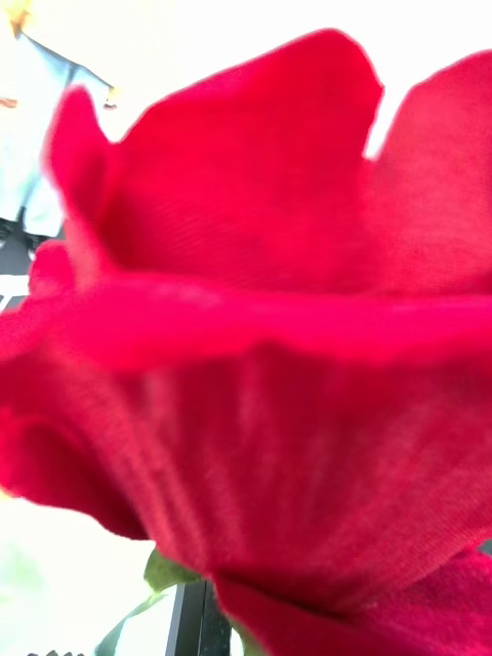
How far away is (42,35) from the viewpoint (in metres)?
1.266

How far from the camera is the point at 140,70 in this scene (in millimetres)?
1463

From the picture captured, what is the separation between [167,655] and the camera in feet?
1.314

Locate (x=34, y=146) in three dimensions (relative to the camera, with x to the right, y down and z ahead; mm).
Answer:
(-799, -697, 1520)

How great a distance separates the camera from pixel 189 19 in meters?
1.583

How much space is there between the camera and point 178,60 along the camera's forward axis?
65.92 inches

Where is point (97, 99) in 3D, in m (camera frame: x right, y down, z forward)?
(-0.536, -0.841, 1.464)

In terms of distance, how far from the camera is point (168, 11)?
5.036ft

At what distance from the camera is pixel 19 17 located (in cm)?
125.6

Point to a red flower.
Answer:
(247,337)

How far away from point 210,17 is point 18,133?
0.889 meters

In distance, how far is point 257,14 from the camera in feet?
5.438

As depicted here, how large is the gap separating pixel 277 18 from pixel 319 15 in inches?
7.61
